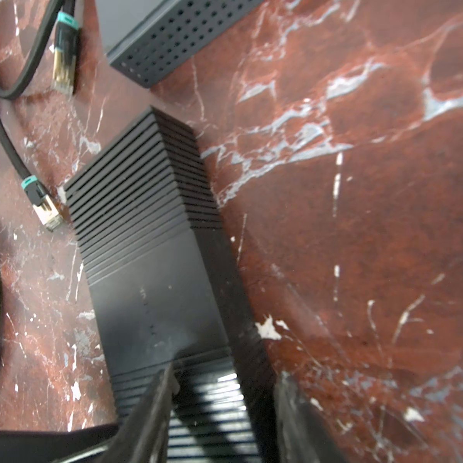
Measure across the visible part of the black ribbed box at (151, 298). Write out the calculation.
True span ≈ 6.7 cm
Edges: (95, 313), (239, 277)
Apparent span = √((239 − 95)² + (313 − 277)²) = 148 px
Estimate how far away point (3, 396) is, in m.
0.223
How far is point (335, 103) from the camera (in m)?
0.095
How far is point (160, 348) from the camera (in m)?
0.101
